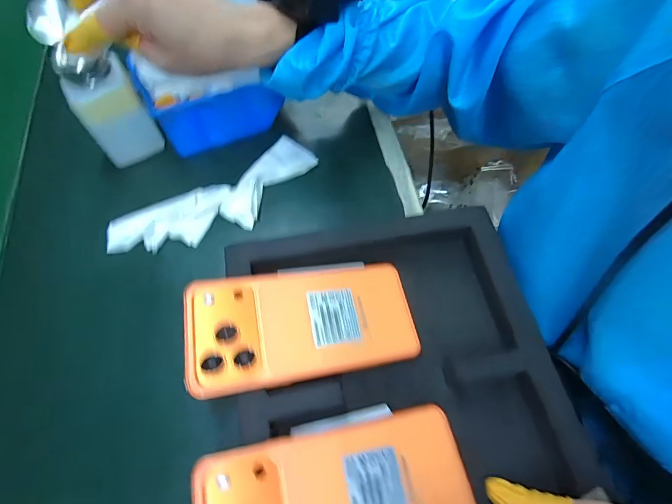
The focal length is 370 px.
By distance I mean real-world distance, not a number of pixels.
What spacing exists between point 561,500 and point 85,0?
1.495 ft

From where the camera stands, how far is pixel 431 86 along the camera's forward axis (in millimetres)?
349

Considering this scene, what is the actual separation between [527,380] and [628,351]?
0.214 ft

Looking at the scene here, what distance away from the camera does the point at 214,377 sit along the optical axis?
9.34 inches

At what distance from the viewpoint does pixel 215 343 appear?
0.814 ft

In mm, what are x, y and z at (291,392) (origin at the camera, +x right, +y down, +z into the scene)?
(-30, 95, 250)

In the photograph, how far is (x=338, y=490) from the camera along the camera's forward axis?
0.736ft

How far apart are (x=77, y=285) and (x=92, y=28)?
0.218m

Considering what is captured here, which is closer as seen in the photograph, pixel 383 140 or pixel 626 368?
pixel 626 368

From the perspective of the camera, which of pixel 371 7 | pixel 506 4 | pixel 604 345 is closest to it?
pixel 604 345

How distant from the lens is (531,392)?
26.0 centimetres

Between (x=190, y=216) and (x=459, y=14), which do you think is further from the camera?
(x=190, y=216)

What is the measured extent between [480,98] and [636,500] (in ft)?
1.101

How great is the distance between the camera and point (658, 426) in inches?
7.80

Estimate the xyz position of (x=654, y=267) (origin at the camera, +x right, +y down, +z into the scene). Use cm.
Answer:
(18.1, 0.9, 21.0)

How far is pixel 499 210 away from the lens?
34.44 inches

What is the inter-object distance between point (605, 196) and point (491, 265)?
0.290ft

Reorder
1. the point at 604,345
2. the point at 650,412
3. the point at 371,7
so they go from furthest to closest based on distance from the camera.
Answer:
the point at 371,7 → the point at 604,345 → the point at 650,412

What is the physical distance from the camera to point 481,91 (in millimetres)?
307

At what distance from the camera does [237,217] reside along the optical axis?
346mm

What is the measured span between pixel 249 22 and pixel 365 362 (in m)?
0.266

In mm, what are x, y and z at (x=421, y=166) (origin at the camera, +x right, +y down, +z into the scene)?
(188, -188, 811)

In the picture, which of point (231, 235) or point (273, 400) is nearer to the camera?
point (273, 400)
